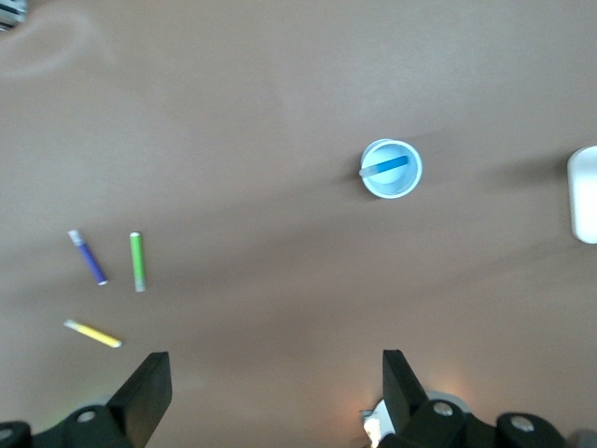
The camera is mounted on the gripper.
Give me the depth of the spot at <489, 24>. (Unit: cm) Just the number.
57.3

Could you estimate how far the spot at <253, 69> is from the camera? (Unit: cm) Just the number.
63.7

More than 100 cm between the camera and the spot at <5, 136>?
No.

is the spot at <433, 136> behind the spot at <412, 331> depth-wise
No.

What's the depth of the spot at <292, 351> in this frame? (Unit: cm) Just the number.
77.8

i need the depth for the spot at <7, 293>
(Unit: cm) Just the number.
83.5

